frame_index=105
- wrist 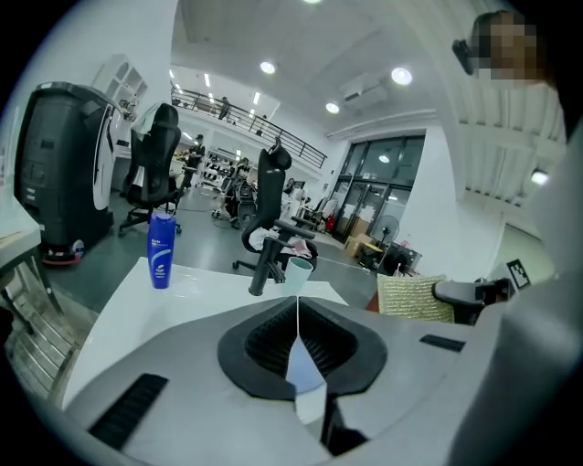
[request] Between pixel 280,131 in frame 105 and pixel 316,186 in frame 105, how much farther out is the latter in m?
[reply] 1.12
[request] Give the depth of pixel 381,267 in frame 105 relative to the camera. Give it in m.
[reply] 2.67
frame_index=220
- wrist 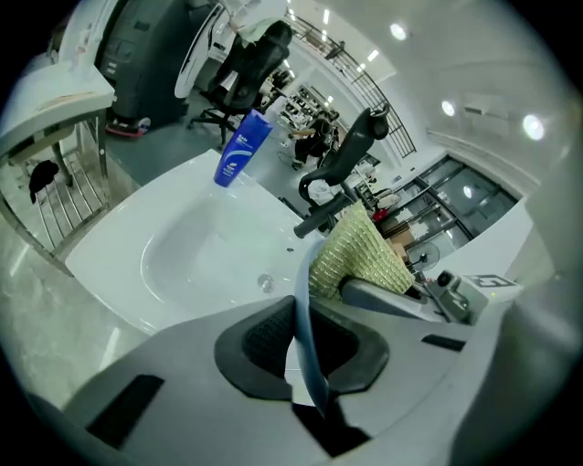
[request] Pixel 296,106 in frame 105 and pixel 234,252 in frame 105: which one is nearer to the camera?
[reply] pixel 234,252 in frame 105
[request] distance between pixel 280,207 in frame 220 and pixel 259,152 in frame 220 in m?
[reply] 1.60
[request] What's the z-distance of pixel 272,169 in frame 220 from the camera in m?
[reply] 1.67
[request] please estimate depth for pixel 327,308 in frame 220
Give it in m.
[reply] 0.09
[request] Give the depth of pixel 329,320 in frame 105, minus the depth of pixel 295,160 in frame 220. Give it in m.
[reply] -2.21
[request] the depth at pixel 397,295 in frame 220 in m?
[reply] 0.10
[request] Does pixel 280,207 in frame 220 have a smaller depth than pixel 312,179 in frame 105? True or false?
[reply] true
